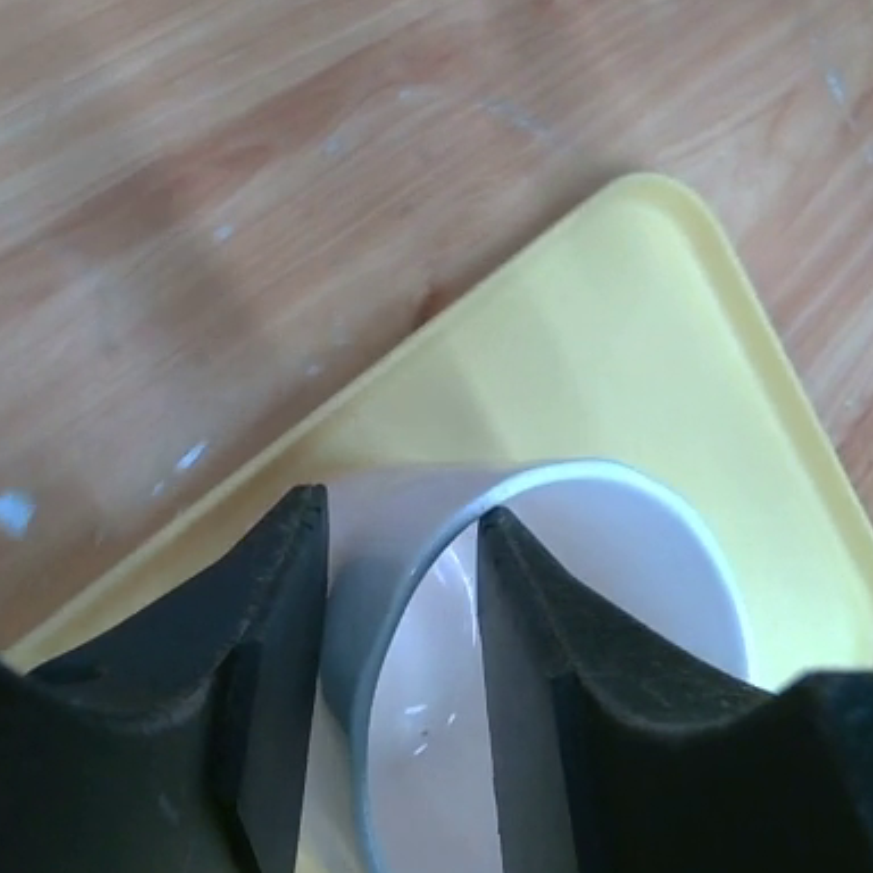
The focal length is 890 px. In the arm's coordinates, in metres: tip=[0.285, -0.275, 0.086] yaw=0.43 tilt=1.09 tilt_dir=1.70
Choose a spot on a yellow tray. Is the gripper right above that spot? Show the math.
Yellow tray: pixel (621, 339)
Going straight down, the gripper lands at: (253, 514)
Gap right in the image: about 0.115 m
Gap up in the image: about 0.057 m
Image right, in the arm's axes = (cos(yaw), sin(yaw)) = (cos(0.43), sin(0.43)) = (0.909, 0.417)
Image up, in the arm's axes = (-sin(yaw), cos(yaw)) = (-0.417, 0.909)
Move = gap right * image right + gap up * image up = 0.115 * (0.909, 0.417) + 0.057 * (-0.417, 0.909) = (0.081, 0.100) m
Target = tip + move = (0.285, -0.275) + (0.081, 0.100) = (0.366, -0.175) m
Distance to move = sqrt(0.081^2 + 0.100^2) = 0.129 m
Lined up (within 0.02 m)? 0.129 >= 0.02, so no
